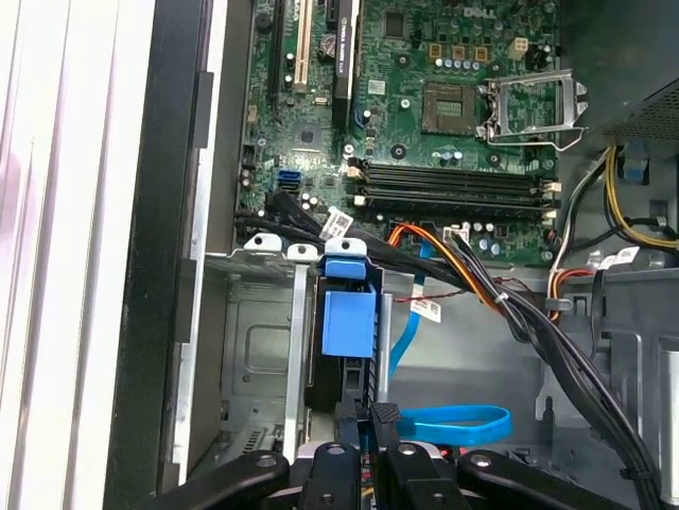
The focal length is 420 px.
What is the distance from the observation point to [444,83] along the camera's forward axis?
12.96 inches

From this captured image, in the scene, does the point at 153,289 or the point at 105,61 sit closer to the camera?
the point at 153,289

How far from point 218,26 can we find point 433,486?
181mm

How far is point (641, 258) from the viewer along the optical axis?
243mm

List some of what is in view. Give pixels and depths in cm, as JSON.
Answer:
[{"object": "drive cage", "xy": [255, 350], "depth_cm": 32.3}, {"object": "disk", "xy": [345, 325], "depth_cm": 17.1}]

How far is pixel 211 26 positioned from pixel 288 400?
15.7cm

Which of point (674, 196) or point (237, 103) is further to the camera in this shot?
point (674, 196)

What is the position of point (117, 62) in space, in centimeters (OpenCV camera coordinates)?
(-18.3, -16.5, 34.5)

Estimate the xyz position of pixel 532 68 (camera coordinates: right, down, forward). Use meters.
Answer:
(0.156, -0.155, 0.334)

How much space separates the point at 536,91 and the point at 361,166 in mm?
158

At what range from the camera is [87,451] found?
315 mm

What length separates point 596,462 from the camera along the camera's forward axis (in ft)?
0.88

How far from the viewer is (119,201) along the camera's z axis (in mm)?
333

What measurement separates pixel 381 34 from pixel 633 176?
236mm

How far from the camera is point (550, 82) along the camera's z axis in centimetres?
33.3

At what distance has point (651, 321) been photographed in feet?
0.73

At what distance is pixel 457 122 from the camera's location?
32.7 centimetres

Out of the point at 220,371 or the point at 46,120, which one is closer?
the point at 220,371
